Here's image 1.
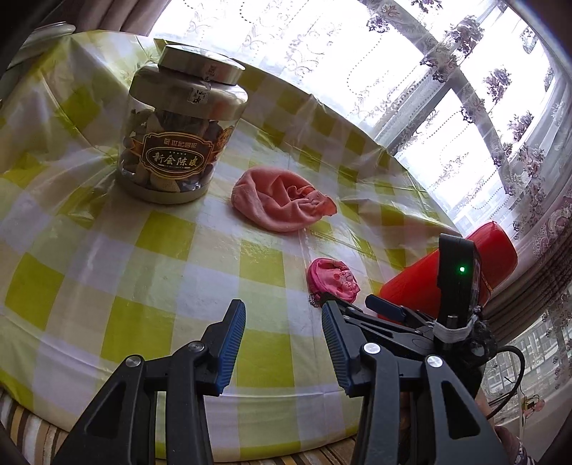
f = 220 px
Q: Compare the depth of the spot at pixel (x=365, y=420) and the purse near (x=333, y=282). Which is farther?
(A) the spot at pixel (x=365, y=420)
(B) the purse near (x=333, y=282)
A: B
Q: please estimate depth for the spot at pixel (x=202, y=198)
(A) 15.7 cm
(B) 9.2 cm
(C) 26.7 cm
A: C
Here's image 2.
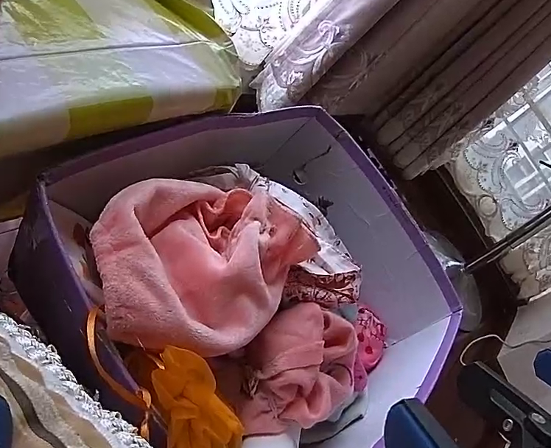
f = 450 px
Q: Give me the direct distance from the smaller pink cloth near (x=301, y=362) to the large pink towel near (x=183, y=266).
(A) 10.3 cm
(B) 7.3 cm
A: A
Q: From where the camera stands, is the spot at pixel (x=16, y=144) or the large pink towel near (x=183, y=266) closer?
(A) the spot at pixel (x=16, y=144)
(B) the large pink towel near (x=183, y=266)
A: A
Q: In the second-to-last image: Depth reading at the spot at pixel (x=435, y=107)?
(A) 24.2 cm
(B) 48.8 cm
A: B
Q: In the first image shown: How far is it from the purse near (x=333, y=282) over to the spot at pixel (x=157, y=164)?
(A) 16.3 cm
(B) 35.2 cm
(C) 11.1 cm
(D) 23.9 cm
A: D
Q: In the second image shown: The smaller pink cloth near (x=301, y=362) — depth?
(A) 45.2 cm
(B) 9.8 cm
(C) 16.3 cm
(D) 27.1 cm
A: D
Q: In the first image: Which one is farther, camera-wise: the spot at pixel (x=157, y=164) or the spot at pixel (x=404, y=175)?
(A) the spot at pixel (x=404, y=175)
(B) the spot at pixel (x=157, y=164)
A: A
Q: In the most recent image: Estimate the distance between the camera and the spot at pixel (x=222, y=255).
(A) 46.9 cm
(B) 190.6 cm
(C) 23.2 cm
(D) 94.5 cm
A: C
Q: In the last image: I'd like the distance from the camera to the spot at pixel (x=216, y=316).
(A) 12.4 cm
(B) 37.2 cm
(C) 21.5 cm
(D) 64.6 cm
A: C
